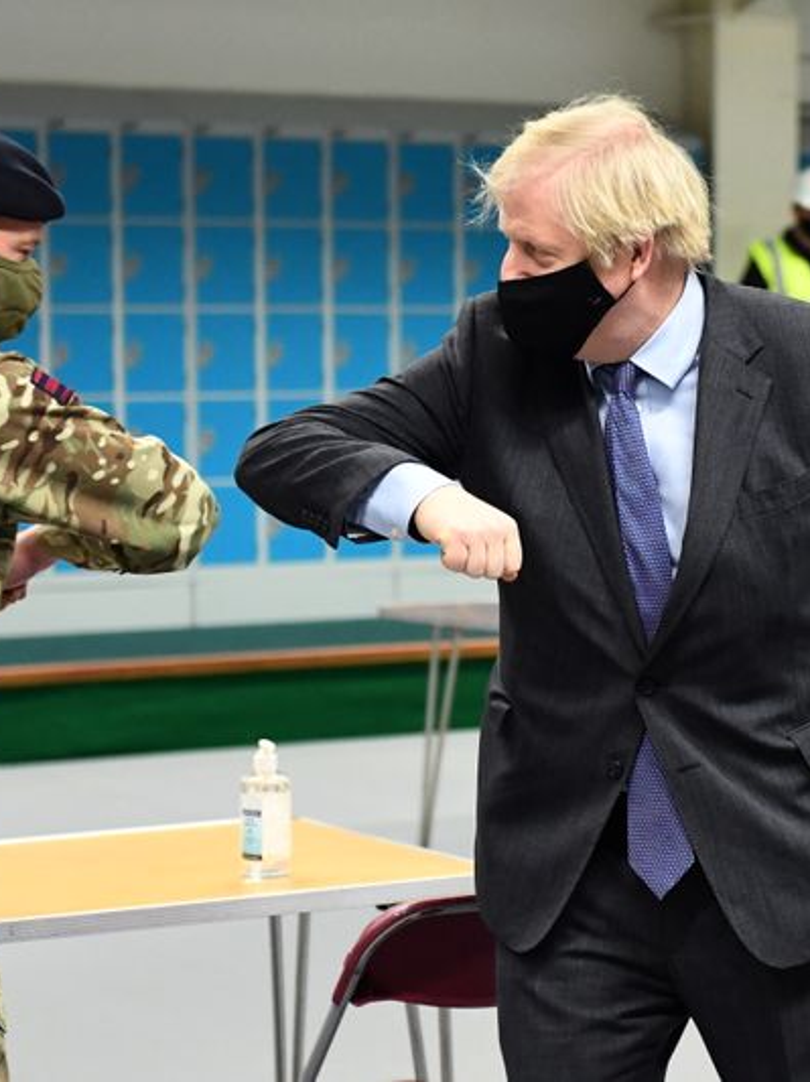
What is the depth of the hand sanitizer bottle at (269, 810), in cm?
317.2
